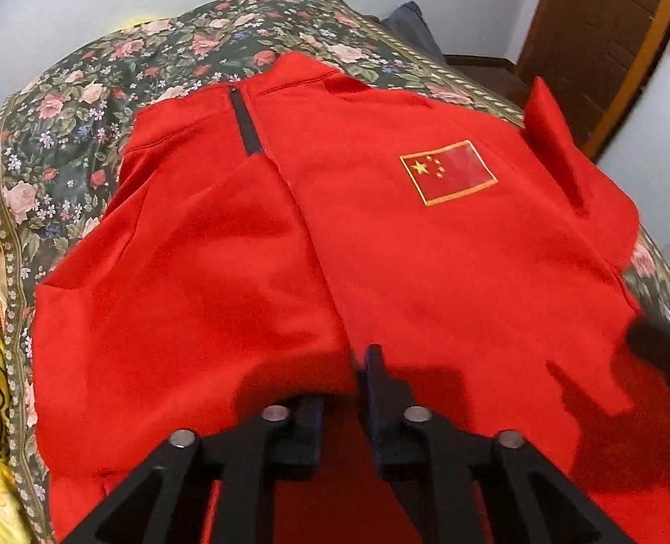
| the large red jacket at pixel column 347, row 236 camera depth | 152 mm. |
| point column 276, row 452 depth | 71 mm. |
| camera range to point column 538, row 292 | 142 mm. |
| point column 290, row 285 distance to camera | 131 mm. |
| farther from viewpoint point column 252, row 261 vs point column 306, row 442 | Point column 252, row 261. |
